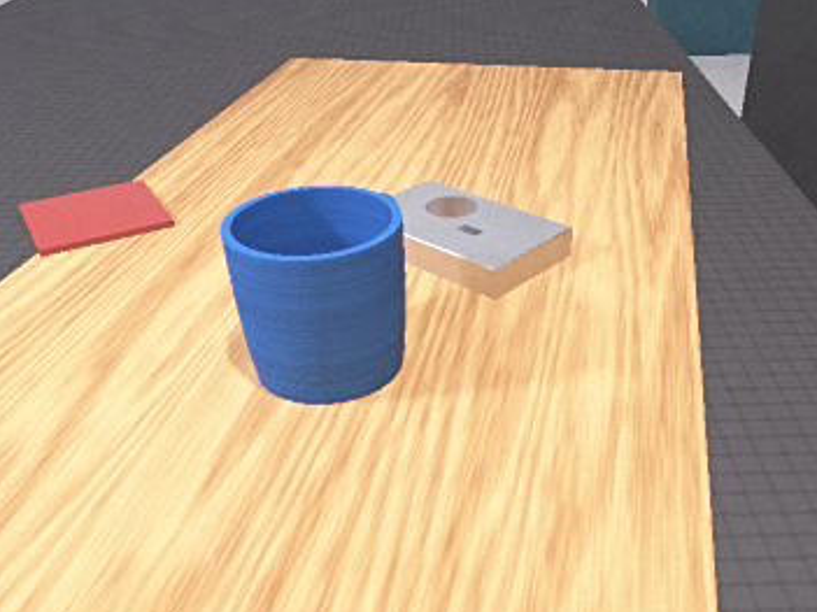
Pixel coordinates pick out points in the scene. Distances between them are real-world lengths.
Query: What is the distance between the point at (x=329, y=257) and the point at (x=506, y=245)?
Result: Around 5.5 in
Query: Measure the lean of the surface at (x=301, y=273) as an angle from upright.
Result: Around 1 deg
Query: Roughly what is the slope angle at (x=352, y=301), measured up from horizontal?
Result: Around 89 deg
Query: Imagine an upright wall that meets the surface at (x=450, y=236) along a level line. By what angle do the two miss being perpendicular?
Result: Around 1 deg
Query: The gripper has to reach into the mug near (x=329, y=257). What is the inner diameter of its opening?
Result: Around 2.5 in
